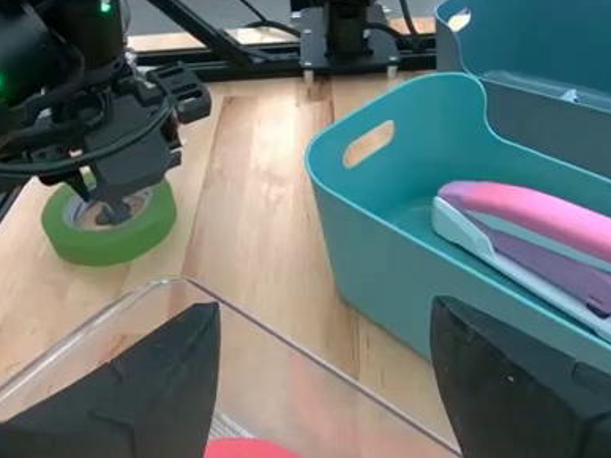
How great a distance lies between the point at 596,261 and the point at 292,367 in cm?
20.9

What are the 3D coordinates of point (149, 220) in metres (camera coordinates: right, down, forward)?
(-0.138, -0.008, 0.444)

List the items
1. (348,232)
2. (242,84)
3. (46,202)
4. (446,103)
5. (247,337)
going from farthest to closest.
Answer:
(242,84) > (46,202) > (446,103) > (247,337) > (348,232)

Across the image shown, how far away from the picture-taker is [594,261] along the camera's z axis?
33.4cm

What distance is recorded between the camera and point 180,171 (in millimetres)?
535

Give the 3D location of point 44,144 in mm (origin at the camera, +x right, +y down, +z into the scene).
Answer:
(-170, -55, 324)

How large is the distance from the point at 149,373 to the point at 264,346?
30.8cm

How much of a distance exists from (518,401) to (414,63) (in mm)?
652

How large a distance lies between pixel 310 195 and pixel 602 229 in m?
0.249

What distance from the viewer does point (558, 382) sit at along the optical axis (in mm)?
70

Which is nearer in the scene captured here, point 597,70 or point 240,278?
point 240,278

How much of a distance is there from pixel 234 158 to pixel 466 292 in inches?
13.51

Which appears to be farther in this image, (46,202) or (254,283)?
(46,202)

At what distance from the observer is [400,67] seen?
2.195 feet

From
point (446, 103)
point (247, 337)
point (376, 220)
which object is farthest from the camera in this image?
point (446, 103)

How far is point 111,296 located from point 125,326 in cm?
3.7

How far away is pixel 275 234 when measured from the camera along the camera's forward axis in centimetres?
45.8

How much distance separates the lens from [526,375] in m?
0.073

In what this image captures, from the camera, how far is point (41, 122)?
32.5 centimetres

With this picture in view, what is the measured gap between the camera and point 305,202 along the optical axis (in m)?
0.488

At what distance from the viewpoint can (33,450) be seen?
1.46 inches

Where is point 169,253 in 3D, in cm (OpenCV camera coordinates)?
(-12.0, 2.1, 44.4)

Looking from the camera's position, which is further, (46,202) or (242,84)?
(242,84)
